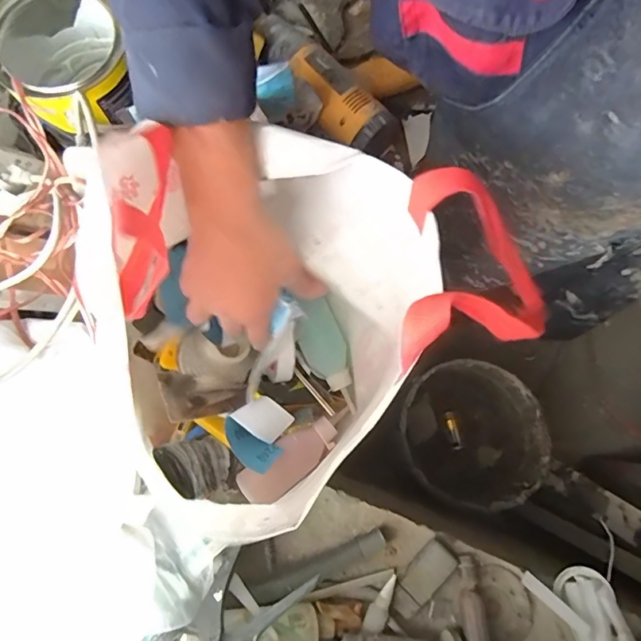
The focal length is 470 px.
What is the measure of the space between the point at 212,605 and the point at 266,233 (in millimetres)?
378

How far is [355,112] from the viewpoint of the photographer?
1.890 ft

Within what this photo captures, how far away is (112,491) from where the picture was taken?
18.64 inches

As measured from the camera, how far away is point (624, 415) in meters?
1.250

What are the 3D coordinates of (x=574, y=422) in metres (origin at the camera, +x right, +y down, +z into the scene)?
(0.679, 0.273, 1.267)

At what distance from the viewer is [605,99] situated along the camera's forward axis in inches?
10.59

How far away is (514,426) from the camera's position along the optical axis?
1.190 meters

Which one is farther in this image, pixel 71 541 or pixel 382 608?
pixel 382 608

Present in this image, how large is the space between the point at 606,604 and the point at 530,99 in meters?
0.590

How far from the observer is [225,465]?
47.8 cm

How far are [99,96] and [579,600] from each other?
2.578 feet

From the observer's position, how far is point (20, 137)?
0.576 m

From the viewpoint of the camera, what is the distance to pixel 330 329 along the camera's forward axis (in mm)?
497

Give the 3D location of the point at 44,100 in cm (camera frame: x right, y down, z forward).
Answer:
(-27.4, -21.8, 47.0)

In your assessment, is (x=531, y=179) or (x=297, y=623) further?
(x=297, y=623)

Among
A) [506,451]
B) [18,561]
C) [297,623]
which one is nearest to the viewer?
[18,561]

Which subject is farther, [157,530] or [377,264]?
[157,530]

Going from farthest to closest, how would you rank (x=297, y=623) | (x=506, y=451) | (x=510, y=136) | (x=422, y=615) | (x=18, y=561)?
(x=506, y=451) → (x=422, y=615) → (x=297, y=623) → (x=18, y=561) → (x=510, y=136)

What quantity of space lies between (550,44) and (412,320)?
167 mm

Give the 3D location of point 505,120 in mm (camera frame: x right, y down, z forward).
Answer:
(132, -143, 339)

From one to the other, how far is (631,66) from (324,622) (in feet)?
1.881

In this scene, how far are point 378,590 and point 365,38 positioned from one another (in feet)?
2.431

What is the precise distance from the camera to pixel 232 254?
1.276 feet
